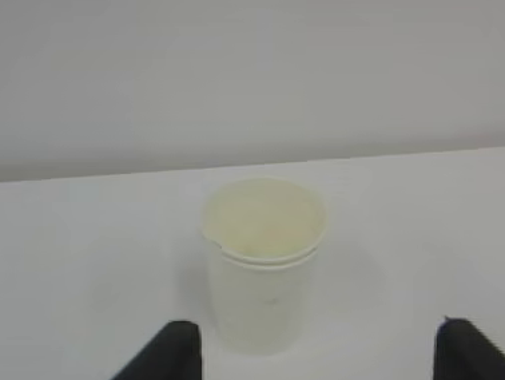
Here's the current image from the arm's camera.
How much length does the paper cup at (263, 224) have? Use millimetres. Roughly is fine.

Roughly 101 millimeters

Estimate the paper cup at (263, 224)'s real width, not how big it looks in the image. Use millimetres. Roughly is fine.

Roughly 56 millimeters

